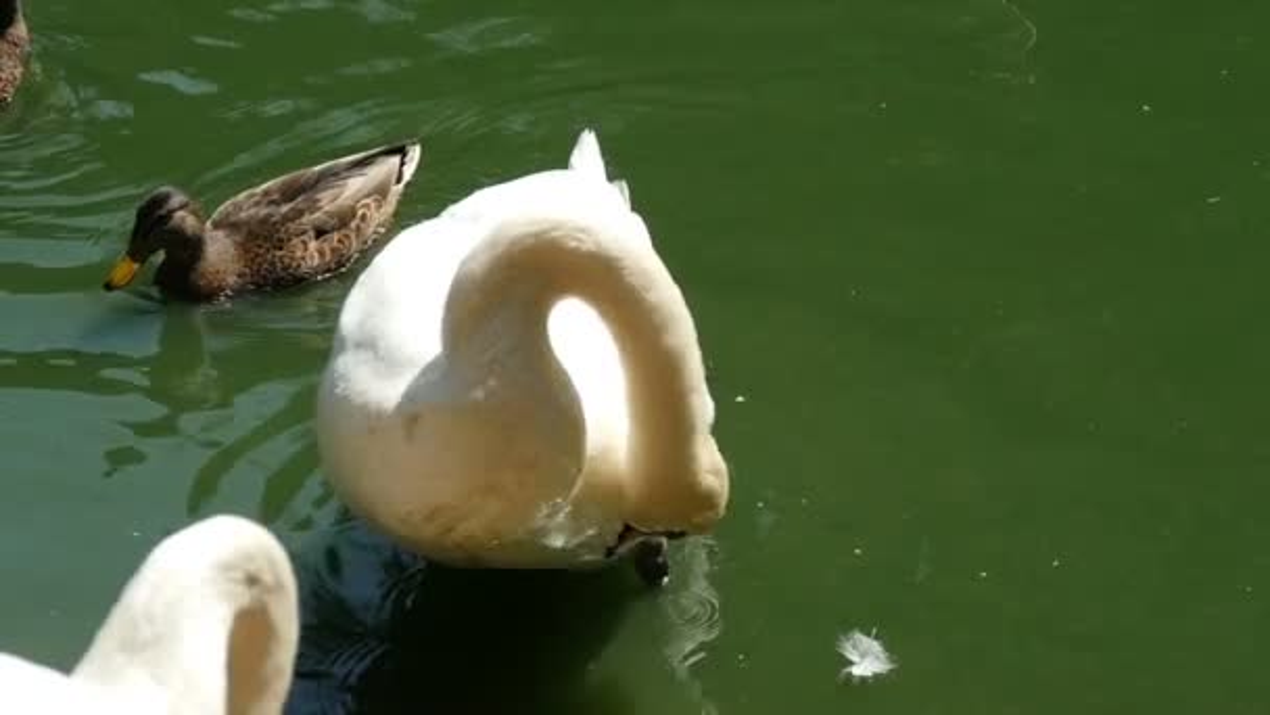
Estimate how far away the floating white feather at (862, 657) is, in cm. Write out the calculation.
Endpoints: (838, 638), (895, 668)
Actual size: about 15.6 cm
Apparent size = sqrt((895 - 838)^2 + (668 - 638)^2) = 64 px
Focal length: about 2250 px
Distance from the camera = focal length * actual size / apparent size = 2250 * 15.6 / 64 = 548.4 cm
